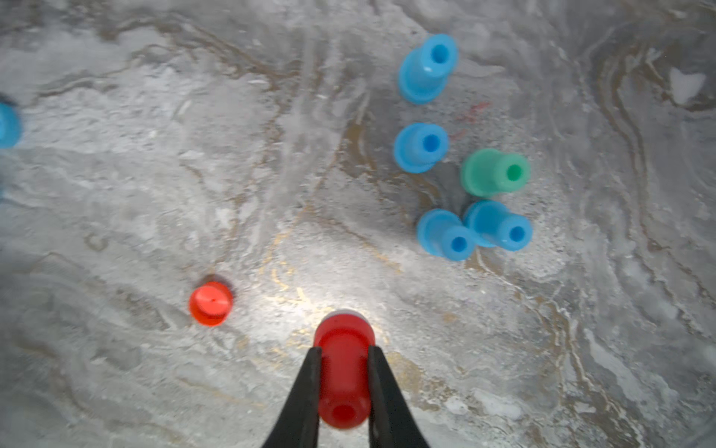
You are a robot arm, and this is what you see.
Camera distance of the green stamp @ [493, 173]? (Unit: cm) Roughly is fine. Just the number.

12

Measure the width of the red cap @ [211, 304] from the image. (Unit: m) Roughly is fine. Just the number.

0.03

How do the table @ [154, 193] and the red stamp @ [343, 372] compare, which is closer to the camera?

red stamp

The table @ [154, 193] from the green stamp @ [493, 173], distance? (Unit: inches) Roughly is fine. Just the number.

8

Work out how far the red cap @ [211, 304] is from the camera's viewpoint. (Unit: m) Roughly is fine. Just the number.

0.17

